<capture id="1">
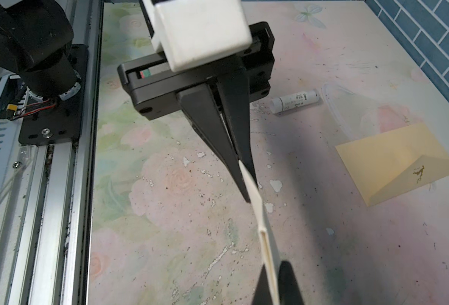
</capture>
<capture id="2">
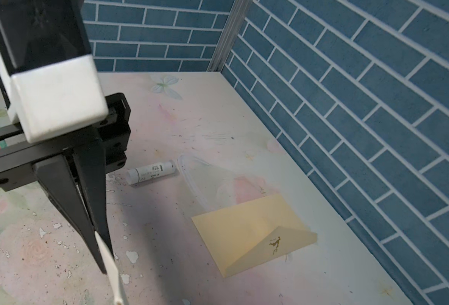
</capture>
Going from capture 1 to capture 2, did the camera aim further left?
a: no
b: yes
a: no
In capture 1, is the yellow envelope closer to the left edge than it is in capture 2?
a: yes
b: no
b: no
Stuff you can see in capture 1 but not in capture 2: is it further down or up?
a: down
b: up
a: down
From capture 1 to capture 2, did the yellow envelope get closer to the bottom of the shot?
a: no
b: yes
b: yes
